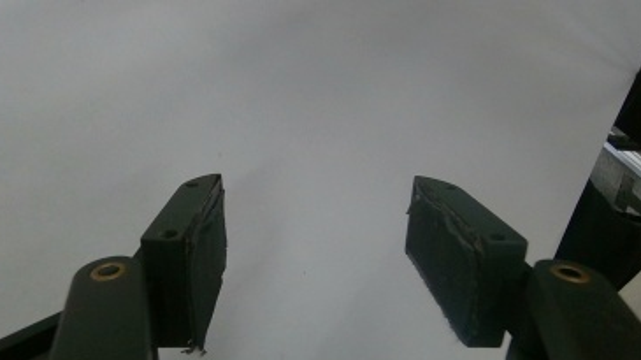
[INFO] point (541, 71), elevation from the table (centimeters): 0.0
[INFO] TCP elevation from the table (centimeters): 6.4
